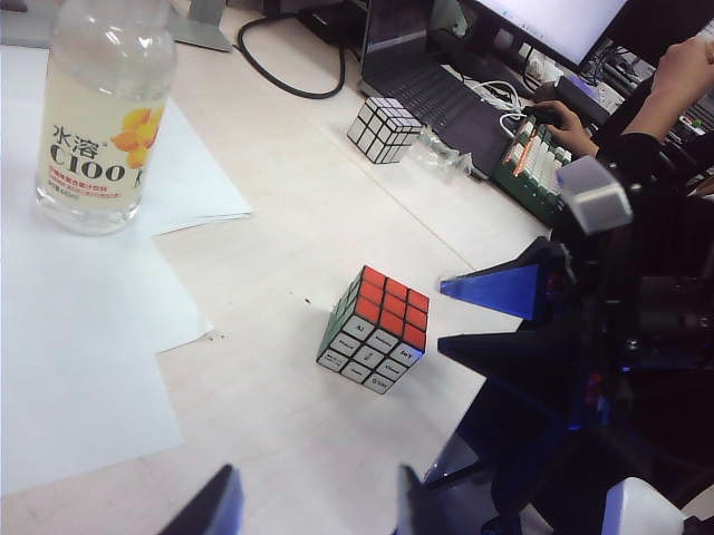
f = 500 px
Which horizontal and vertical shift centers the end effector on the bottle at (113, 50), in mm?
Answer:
123 millimeters left, 51 millimeters up
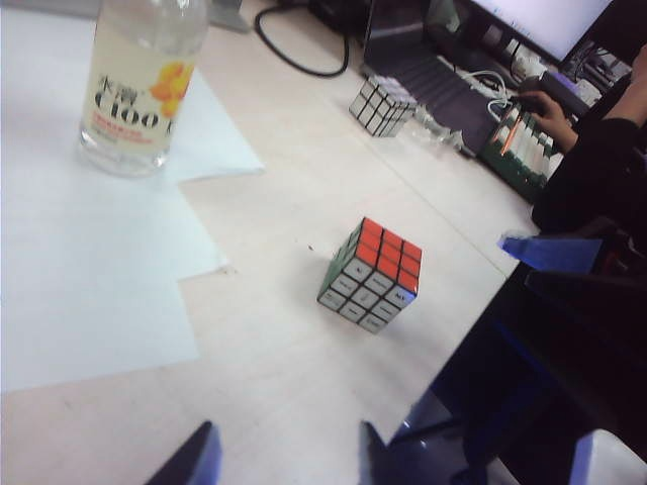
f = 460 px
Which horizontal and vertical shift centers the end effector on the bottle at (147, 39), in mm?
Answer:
104 millimeters left, 52 millimeters up
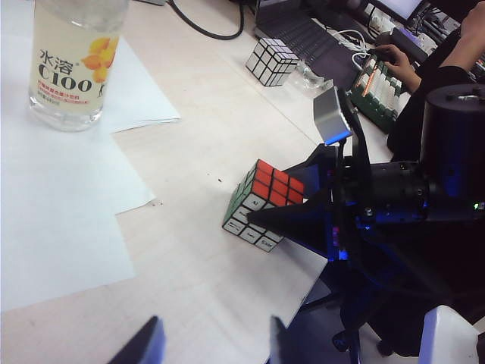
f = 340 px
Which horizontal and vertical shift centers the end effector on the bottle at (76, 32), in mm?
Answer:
122 millimeters left, 53 millimeters up
